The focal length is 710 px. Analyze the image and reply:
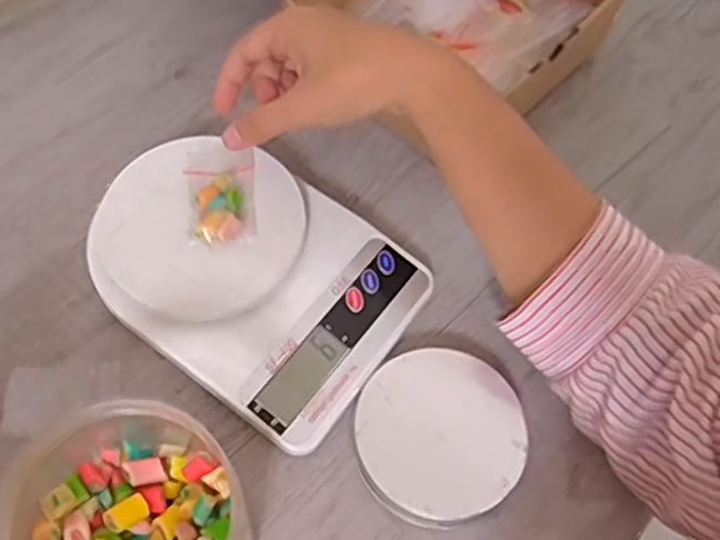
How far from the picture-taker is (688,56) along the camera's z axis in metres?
0.521

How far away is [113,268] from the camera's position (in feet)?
1.214

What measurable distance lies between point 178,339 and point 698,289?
9.79 inches

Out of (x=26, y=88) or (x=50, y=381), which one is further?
(x=26, y=88)

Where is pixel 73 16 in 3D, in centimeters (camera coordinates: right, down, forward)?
(-20.8, -18.5, 50.8)

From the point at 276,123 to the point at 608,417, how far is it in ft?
0.689

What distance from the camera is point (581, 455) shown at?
37.5 cm

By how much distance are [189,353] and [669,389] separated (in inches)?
8.90

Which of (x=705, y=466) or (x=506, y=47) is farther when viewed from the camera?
(x=506, y=47)

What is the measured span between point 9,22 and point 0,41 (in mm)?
16

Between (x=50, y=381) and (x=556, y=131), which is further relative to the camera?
(x=556, y=131)

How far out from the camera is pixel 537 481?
371 mm

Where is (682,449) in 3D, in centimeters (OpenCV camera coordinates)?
(13.6, 7.6, 31.0)

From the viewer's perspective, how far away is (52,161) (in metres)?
0.442

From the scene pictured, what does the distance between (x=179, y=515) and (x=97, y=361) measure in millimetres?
116

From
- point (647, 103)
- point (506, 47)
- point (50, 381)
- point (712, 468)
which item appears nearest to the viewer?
point (712, 468)

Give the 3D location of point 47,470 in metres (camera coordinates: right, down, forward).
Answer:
(-0.137, 0.088, 0.304)

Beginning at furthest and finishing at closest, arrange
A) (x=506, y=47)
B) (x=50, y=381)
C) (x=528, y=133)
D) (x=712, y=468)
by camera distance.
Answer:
(x=506, y=47), (x=50, y=381), (x=528, y=133), (x=712, y=468)

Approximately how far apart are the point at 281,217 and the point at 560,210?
0.146 m

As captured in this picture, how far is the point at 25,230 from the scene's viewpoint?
0.419 metres

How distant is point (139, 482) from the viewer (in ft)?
1.011

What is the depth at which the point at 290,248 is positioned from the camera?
38.4 centimetres

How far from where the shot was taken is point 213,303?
14.41 inches
